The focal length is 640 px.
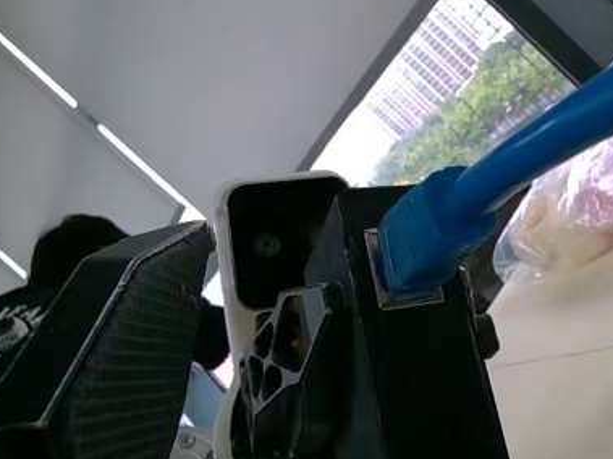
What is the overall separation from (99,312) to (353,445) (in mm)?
70

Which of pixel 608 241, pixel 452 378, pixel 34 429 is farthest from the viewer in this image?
pixel 608 241

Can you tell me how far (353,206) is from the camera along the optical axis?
4.73 inches

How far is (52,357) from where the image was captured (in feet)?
0.219

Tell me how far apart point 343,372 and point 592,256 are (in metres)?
0.431

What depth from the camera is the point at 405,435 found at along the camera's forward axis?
0.107 meters

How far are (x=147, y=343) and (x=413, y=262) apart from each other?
4.0 centimetres

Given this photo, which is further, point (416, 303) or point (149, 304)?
point (416, 303)

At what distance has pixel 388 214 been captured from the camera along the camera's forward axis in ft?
0.340

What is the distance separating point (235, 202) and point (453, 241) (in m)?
0.140

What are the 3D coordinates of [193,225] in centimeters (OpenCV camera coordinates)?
(-1.8, -0.1, 10.3)

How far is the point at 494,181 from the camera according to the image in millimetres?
76

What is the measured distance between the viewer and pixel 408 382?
0.110 metres

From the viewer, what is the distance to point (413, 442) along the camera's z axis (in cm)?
10.7

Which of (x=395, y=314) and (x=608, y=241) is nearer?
(x=395, y=314)

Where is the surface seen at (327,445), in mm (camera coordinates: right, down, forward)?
(5, 46, 138)

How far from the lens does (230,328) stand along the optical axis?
0.697 ft

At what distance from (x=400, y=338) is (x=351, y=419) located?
0.022 m

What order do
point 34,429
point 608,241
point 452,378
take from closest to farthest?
point 34,429 < point 452,378 < point 608,241

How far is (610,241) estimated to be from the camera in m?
0.473

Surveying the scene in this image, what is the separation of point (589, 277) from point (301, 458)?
1.295ft

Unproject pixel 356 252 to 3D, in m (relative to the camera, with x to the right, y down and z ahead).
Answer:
(0.009, 0.004, 0.116)

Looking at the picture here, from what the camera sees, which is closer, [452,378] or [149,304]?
[149,304]
